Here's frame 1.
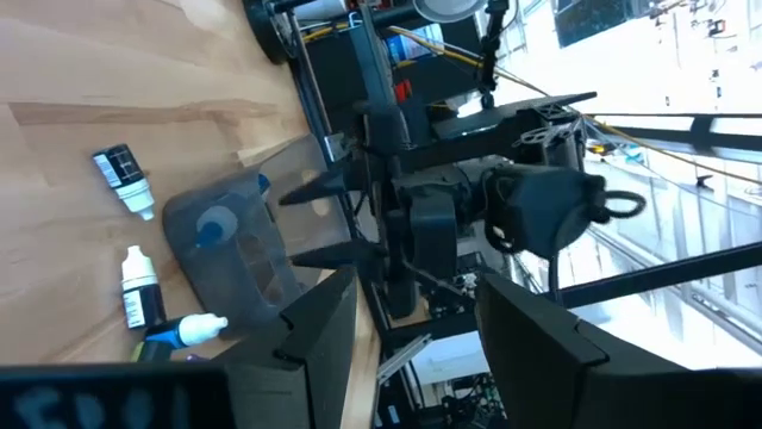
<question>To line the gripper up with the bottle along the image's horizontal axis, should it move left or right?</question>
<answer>left</answer>
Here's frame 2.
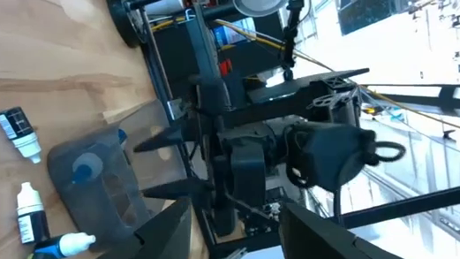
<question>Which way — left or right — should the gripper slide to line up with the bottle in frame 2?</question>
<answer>left</answer>
